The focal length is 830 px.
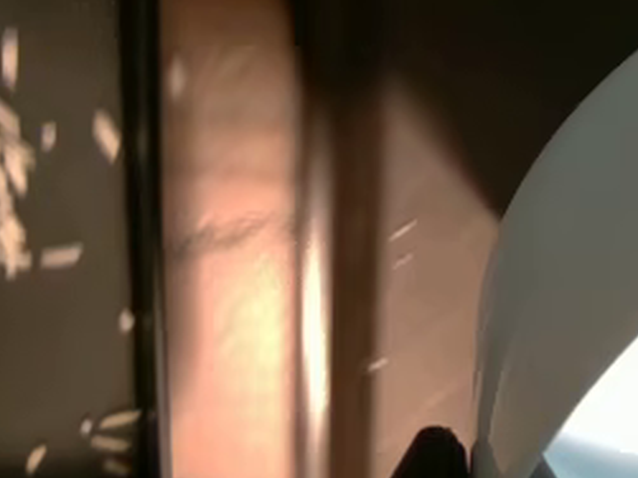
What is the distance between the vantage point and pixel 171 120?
0.142 meters

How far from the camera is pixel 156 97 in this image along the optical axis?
14.1 centimetres

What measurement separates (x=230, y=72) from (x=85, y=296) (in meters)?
0.048

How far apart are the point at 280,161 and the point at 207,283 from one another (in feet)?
0.088

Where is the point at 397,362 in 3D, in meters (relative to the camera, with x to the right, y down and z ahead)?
(0.016, 0.024, 0.166)

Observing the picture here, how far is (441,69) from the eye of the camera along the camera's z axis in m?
0.141

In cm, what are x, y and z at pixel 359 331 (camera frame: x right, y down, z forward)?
(0.8, 1.8, 16.1)

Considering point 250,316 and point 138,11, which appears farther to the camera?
point 250,316

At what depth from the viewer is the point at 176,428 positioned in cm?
16.9

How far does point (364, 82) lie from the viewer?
0.141 meters

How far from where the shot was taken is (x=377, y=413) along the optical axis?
0.171 meters

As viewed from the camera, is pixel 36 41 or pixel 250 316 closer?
pixel 36 41

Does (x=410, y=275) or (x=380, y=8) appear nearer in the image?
(x=380, y=8)

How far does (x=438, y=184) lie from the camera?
0.150m

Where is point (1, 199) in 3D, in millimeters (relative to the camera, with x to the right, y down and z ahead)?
(-51, -7, 146)

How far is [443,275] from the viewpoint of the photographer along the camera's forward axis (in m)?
0.158

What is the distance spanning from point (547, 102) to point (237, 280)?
2.56 inches

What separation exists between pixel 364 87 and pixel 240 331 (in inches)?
2.06

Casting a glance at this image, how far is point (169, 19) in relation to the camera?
0.443 feet

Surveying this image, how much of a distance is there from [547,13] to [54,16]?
0.080 m
